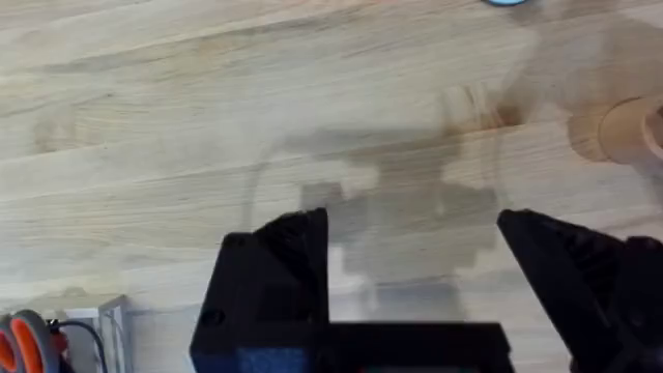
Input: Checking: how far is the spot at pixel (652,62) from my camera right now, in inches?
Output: 13.7 inches
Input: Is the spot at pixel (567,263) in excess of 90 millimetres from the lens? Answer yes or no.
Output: yes
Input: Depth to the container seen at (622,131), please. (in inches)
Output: 12.8 inches
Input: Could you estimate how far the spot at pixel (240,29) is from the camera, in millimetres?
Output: 384 millimetres
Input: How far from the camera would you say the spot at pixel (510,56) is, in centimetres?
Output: 36.1 centimetres
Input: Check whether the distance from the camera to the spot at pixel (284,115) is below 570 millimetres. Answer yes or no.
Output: yes
